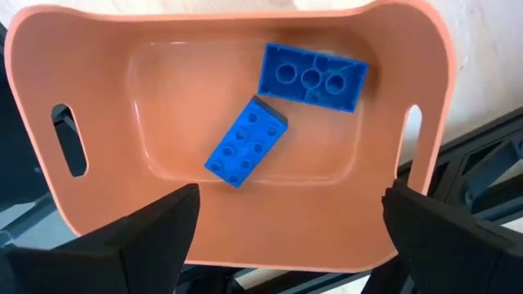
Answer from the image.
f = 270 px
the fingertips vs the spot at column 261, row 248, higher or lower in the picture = higher
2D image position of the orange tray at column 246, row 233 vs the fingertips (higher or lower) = lower
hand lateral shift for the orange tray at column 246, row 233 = 2.2 cm left
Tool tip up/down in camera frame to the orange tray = down
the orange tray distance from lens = 18.0 cm
